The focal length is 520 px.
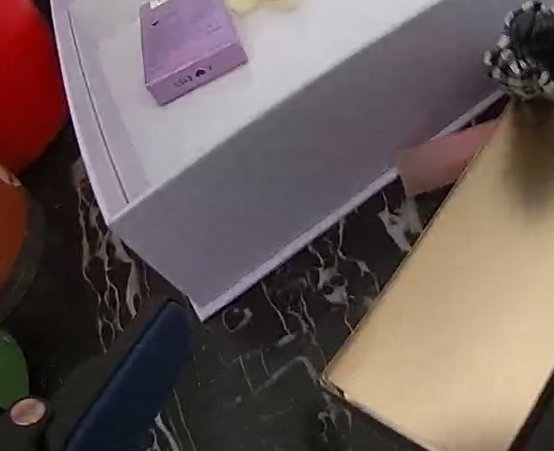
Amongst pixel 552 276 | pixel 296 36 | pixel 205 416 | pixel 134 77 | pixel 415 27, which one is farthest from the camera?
pixel 134 77

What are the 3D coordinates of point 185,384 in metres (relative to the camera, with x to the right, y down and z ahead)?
(-0.033, 0.054, 0.170)

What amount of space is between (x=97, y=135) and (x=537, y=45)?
0.155 meters

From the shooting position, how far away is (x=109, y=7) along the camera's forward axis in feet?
0.976

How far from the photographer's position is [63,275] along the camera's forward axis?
21.9 cm

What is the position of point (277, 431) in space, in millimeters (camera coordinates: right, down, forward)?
(-2, 63, 150)

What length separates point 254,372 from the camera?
163 mm

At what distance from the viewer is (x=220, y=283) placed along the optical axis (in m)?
0.175

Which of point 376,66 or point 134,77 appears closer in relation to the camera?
point 376,66

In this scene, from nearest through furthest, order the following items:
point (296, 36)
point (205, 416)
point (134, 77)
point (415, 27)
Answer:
1. point (415, 27)
2. point (205, 416)
3. point (296, 36)
4. point (134, 77)

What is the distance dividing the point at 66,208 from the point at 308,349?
147 mm

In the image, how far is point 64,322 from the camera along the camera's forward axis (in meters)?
0.204

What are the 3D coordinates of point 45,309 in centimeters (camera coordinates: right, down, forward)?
(-10.4, 3.9, 21.2)

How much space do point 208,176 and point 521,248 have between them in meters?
0.084

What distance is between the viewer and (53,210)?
0.804 ft

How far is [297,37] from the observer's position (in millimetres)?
239

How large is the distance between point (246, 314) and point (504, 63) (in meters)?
0.115

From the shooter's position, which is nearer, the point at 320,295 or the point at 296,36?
the point at 320,295

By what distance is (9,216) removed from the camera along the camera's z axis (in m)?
0.213

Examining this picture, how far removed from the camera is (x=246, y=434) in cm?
15.3

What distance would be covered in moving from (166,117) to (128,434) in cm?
17.9
